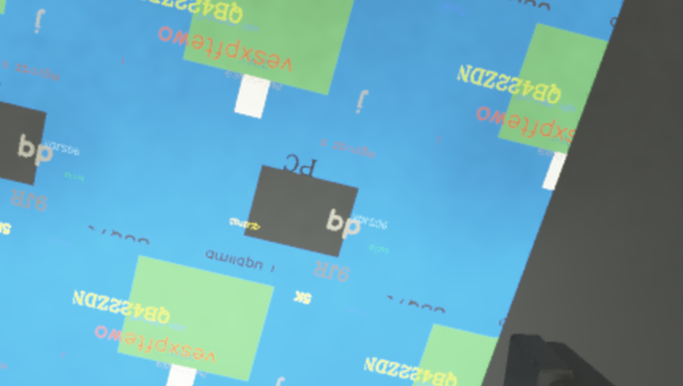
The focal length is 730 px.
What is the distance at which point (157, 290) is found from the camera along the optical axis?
7.24 inches

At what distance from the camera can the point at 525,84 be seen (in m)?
0.184

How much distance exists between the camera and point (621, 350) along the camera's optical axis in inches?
8.53

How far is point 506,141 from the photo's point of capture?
0.187 meters

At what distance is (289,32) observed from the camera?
0.567 ft

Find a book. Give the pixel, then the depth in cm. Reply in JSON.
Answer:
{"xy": [255, 114], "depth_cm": 17.6}

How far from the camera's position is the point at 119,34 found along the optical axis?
0.549 feet

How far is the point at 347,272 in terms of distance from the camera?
0.190 metres

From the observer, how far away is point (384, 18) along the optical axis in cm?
17.5

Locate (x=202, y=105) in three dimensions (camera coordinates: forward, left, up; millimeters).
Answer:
(174, 34, 21)
